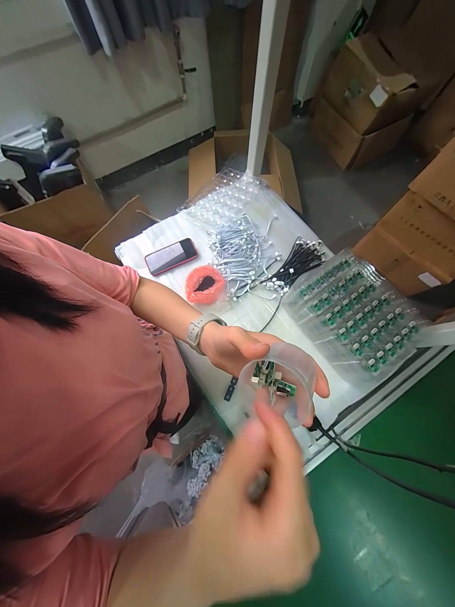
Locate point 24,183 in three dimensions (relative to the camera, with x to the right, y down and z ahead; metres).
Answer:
(-1.226, -0.726, 1.198)

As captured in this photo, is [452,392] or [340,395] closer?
[340,395]

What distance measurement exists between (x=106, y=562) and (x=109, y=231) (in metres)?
1.384

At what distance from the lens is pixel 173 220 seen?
2.249 feet

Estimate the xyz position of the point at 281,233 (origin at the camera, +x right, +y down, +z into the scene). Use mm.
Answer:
(185, -241, 681)

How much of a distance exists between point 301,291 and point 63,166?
1.526 meters

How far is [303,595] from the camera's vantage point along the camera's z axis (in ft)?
2.591

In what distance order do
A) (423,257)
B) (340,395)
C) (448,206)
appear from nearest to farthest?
(340,395), (448,206), (423,257)

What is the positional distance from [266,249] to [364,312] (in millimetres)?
335

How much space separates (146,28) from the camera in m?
1.134

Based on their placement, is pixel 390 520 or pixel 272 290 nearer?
pixel 272 290

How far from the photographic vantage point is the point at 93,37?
1014mm

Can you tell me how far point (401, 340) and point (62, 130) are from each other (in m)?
2.030

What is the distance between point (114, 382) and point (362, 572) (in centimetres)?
130.7

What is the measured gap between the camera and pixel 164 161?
189.2 centimetres

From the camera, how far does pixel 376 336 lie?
47.5 cm

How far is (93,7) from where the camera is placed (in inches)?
35.99

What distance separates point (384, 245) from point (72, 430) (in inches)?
67.88

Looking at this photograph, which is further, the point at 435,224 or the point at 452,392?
the point at 435,224

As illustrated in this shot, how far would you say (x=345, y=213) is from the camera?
1.594 m

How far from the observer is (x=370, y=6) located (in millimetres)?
1415

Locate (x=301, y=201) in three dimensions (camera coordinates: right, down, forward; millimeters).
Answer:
(631, -867, 1686)

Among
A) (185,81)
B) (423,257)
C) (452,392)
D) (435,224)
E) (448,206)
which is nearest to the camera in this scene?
(452,392)
